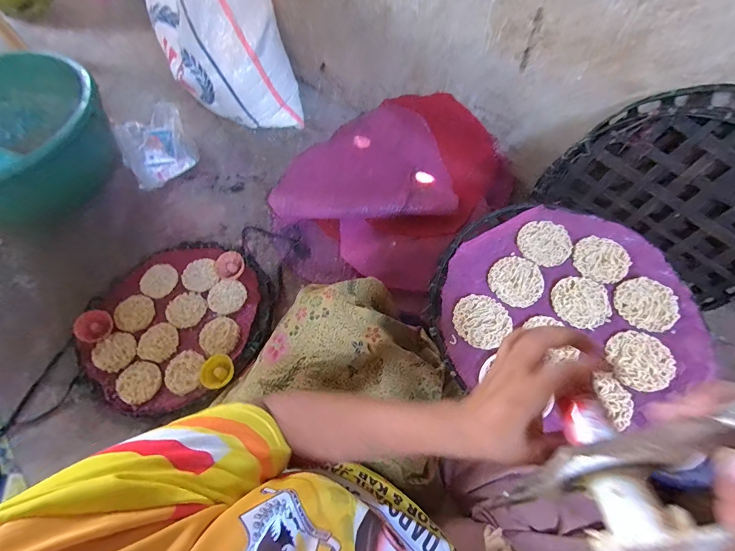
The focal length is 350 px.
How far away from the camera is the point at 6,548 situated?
153mm

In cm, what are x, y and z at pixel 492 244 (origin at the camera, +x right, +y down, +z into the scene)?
(19.0, -4.7, 52.7)

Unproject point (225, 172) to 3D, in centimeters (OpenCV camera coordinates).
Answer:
(-36.8, -26.6, 89.5)

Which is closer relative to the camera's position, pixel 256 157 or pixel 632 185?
pixel 632 185

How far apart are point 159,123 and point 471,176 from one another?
0.828m

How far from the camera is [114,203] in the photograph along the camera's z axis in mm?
925

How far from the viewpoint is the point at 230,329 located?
2.248 feet

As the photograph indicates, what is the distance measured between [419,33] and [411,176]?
0.286 meters

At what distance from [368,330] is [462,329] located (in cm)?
12.8

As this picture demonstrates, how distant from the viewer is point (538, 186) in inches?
25.55

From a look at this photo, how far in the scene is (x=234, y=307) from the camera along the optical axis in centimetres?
71.8

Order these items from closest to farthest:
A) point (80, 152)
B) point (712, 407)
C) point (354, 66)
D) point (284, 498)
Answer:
point (712, 407) < point (284, 498) < point (80, 152) < point (354, 66)

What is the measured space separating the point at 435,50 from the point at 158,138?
0.716m

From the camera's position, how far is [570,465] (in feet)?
0.770

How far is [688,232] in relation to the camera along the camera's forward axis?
1.820 ft

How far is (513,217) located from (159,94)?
1.190 metres

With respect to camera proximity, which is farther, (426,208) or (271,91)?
(271,91)

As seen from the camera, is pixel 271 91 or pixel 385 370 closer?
pixel 385 370

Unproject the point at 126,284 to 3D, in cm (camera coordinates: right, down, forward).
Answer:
(-51.6, 1.9, 74.0)

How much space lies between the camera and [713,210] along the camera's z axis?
0.532m

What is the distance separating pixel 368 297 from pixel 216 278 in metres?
0.372

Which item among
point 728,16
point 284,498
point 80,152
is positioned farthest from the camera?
point 80,152

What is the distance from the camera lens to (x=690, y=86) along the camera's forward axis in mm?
495
